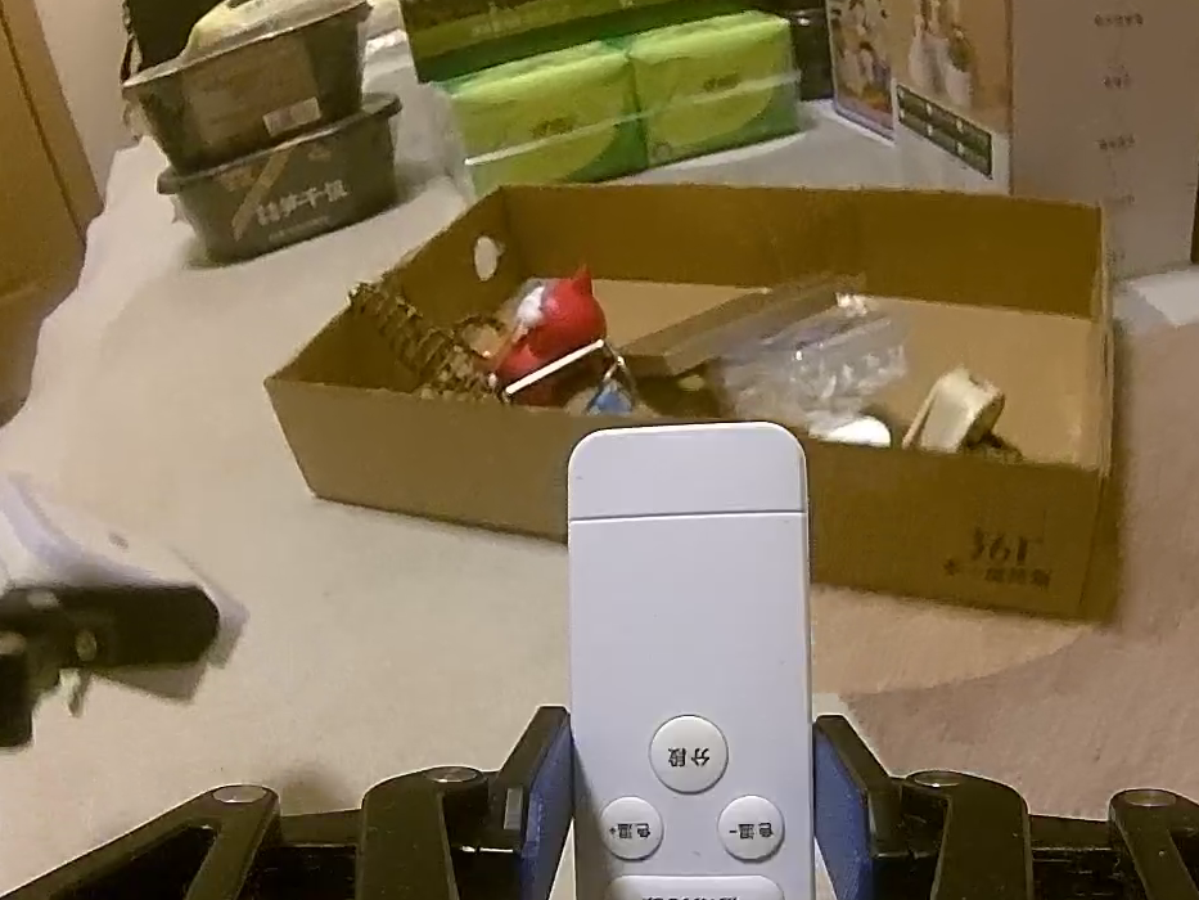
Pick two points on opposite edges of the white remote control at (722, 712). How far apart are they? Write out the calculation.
Real size ≈ 3.4 cm
Opposite edges: (571, 716), (811, 710)
Apparent size = √((811 - 571)² + (716 - 710)²) = 240 px
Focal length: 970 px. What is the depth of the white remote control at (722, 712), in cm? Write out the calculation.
Depth = focal length · real size / apparent size = 970 · 3.4 / 240 = 13.7 cm
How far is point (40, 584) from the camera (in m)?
0.161
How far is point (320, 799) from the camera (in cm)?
29.2
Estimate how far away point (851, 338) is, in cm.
35.1
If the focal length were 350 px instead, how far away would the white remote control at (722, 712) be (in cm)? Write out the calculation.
Depth = focal length · real size / apparent size = 350 · 3.4 / 240 = 5.0 cm
